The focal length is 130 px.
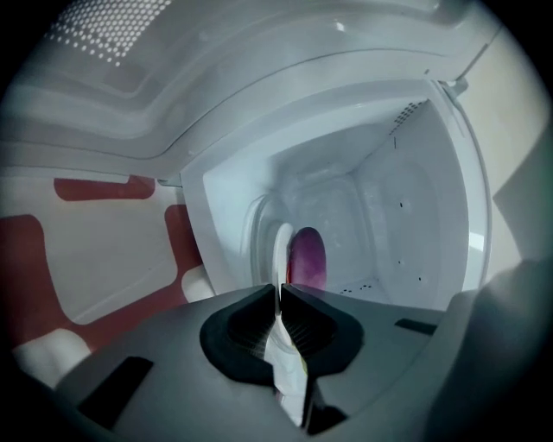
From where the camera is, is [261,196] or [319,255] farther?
[261,196]

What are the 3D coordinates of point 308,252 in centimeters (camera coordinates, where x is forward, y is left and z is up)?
(14.4, -3.7, -3.7)

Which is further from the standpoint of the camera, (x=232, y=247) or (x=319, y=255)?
(x=319, y=255)

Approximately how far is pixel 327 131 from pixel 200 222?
0.125 metres

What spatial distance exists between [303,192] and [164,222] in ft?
0.894

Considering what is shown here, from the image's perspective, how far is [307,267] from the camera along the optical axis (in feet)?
0.455

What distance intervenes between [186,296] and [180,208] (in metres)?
0.081

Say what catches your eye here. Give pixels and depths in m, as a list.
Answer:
- eggplant [307,256]: 0.142 m

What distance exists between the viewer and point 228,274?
9.5 cm

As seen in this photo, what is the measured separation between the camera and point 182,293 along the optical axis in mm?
87

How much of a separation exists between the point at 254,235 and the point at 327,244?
8.59 inches

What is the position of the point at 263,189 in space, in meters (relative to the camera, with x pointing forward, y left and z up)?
(0.186, 0.019, 0.044)

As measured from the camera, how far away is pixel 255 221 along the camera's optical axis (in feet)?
0.463

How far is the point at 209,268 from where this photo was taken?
97mm

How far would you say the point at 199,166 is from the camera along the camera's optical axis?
92 millimetres

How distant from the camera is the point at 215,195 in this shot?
0.103 metres

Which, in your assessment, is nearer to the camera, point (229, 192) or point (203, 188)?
point (203, 188)

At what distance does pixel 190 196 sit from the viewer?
97 millimetres
